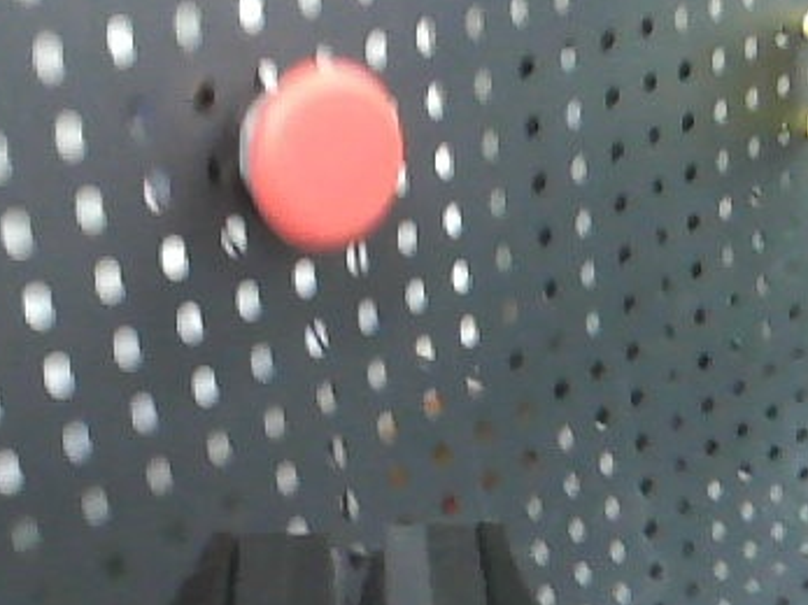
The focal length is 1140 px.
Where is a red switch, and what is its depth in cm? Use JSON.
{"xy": [324, 143], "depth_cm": 23.8}
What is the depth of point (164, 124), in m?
0.242
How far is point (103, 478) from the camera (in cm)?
24.7
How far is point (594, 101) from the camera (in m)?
0.317
